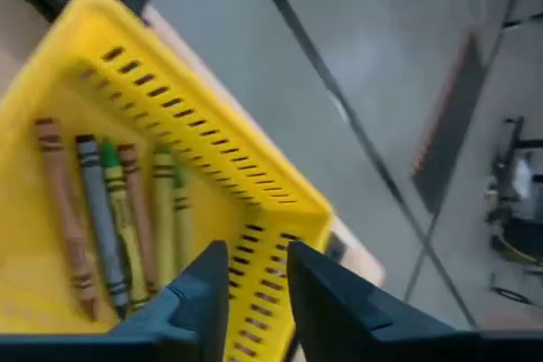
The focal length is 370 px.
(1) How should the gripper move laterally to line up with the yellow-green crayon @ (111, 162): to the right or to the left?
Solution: left
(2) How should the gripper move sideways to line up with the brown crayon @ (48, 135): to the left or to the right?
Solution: left
